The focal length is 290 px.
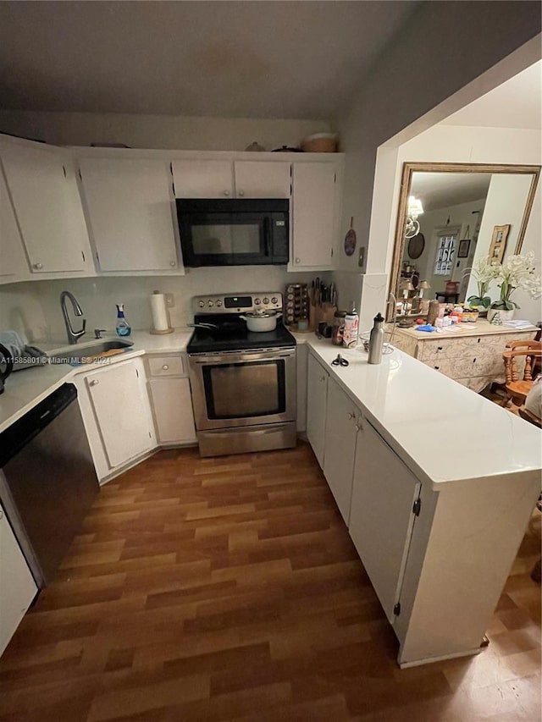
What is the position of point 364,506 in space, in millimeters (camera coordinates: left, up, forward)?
(-428, -666, 1312)

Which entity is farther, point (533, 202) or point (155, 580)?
point (533, 202)

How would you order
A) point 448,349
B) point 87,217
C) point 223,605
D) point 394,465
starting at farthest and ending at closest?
point 448,349 > point 87,217 > point 223,605 > point 394,465

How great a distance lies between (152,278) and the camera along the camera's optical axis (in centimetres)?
245

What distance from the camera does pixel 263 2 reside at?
45.0 inches

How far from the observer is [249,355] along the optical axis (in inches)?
80.9

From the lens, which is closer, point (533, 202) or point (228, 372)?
point (228, 372)

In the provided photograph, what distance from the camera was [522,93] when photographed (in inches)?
70.3

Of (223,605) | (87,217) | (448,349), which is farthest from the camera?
(448,349)

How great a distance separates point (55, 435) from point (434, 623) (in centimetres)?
184

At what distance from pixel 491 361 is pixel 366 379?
1.86 meters

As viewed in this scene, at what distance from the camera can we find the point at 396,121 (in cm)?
147

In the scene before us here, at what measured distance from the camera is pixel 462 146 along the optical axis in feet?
7.57

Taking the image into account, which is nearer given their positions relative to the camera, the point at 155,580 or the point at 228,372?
the point at 155,580

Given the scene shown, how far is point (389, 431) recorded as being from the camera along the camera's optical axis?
1041 millimetres

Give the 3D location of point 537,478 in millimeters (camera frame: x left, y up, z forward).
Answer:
(-795, -351, 856)

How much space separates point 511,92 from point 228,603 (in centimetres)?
331

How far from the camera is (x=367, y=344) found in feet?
6.17

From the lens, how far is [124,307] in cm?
250

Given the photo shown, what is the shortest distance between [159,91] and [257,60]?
27.9 inches

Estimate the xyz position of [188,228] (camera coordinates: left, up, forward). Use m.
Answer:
(0.58, 0.93, 2.01)

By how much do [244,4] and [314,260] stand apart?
1.39 metres

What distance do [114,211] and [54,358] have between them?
1106 millimetres
